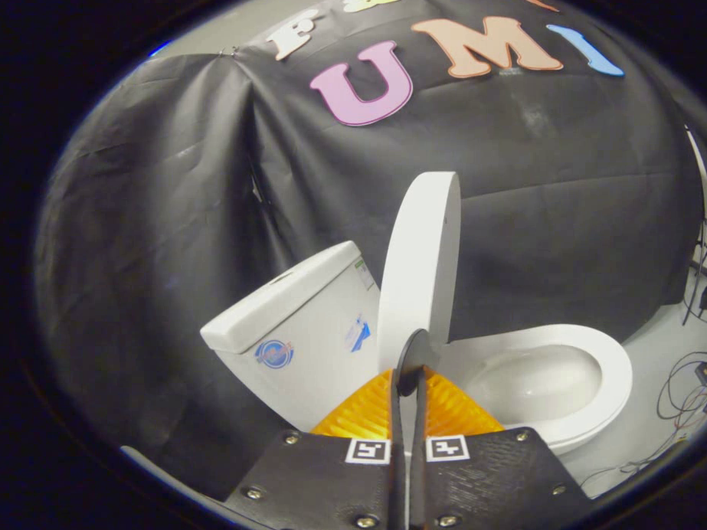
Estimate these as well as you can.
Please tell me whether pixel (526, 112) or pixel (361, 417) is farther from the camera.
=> pixel (526, 112)
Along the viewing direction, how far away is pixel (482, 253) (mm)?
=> roughly 632 mm
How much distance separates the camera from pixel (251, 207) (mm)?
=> roughly 703 mm
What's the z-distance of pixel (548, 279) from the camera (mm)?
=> roughly 550 mm
